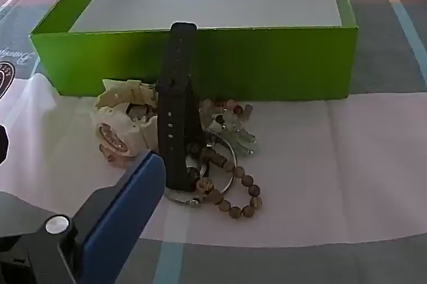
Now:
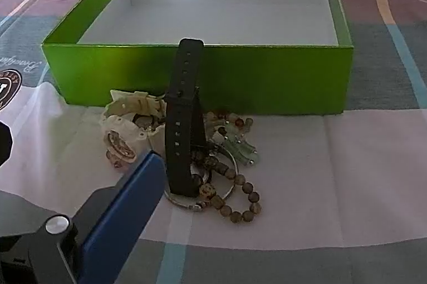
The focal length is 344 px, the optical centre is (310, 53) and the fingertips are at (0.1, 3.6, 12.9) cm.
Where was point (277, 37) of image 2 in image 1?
[276, 18]
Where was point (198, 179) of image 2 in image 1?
[194, 172]
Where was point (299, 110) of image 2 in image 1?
[300, 95]
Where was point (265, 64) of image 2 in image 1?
[263, 47]
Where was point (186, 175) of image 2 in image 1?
[181, 169]
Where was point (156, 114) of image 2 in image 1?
[150, 103]
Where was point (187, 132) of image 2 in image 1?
[180, 123]
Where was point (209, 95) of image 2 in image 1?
[205, 82]
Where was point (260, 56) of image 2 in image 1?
[259, 39]
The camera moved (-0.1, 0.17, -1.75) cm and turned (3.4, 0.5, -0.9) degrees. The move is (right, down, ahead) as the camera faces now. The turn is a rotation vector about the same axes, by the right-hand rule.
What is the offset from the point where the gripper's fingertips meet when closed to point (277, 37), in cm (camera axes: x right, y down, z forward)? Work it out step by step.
Same point in image 1: (276, 18)
Lens distortion: small
Corrected for the turn = (276, 18) rotated by (-3.4, -0.5, 0.9) degrees = (274, 38)
Parallax in x = 274 - 277 = -3 px, too small to triangulate
Depth by eye ≈ 38.9 cm
Right of the camera = (x - centre x) × depth / focal length = (277 - 310) × 38.9 / 344 = -3.7 cm
Down from the camera = (y - centre y) × depth / focal length = (37 - 53) × 38.9 / 344 = -1.8 cm
Offset = (right, down, depth) - fingertips = (-3.7, -1.8, 38.9) - (0.1, 3.6, 12.9) = (-3.8, -5.4, 26.0) cm
Between the fingers? no
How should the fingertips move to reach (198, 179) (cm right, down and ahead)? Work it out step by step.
Same point in image 1: (194, 172)
Lens distortion: too large to triangulate
Depth by eye ≈ 22.3 cm
Right of the camera ≈ -8.0 cm
Down from the camera ≈ 9.0 cm
Offset = (right, down, depth) - fingertips = (-8.0, 9.0, 22.3) - (0.1, 3.6, 12.9) = (-8.1, 5.4, 9.4) cm
Between the fingers? no
